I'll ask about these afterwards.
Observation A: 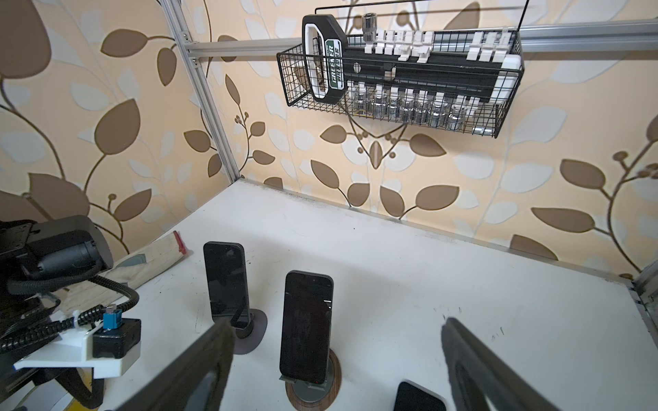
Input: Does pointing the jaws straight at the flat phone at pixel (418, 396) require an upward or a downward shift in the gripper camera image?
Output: down
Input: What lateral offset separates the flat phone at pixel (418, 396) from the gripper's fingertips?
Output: right by 12.6 cm
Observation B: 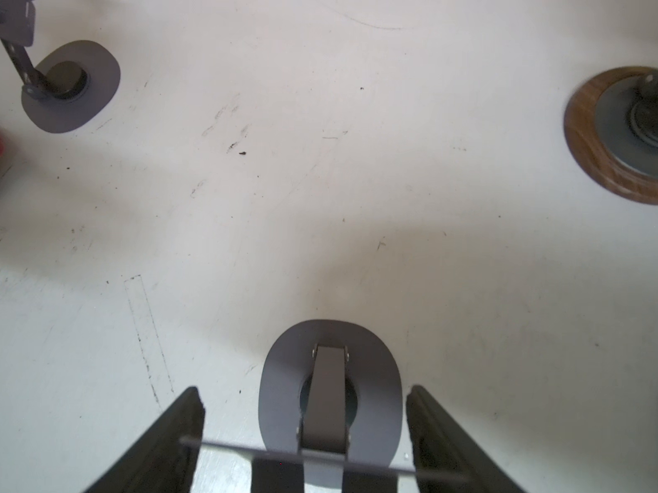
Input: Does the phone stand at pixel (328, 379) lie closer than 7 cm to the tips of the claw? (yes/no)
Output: yes
